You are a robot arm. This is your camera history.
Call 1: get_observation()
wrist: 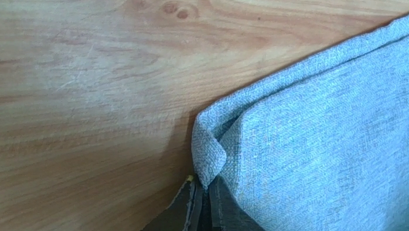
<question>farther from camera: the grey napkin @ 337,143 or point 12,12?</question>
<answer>the grey napkin @ 337,143</answer>
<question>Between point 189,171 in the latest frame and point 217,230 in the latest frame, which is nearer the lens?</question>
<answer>point 217,230 in the latest frame</answer>
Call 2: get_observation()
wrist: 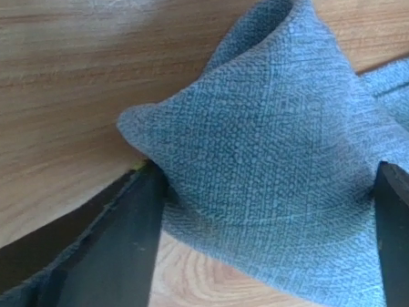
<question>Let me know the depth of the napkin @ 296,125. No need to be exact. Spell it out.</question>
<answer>fourteen centimetres</answer>
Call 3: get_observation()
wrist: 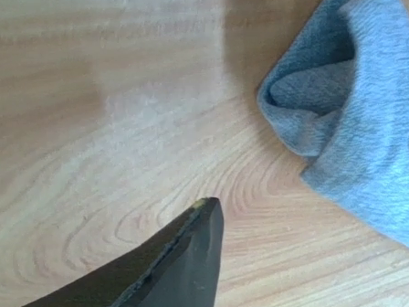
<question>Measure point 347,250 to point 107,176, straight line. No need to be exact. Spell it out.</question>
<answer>eleven centimetres</answer>
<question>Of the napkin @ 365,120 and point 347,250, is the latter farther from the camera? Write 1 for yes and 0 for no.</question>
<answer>1</answer>
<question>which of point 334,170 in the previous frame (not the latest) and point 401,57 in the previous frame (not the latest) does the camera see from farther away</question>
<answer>point 401,57 in the previous frame (not the latest)</answer>
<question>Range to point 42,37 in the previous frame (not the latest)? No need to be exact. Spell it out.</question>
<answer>fourteen centimetres</answer>
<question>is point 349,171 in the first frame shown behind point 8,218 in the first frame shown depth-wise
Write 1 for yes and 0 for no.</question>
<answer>1</answer>
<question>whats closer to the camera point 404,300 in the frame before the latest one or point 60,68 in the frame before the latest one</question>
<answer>point 404,300 in the frame before the latest one</answer>
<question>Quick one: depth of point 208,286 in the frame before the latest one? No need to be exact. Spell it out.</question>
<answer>nineteen centimetres</answer>
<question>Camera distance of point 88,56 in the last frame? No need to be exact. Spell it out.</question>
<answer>seventeen centimetres</answer>
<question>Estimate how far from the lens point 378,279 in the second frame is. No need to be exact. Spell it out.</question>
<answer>seventeen centimetres</answer>
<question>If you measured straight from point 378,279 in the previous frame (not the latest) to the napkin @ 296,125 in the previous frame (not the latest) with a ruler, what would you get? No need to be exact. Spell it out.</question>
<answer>five centimetres</answer>
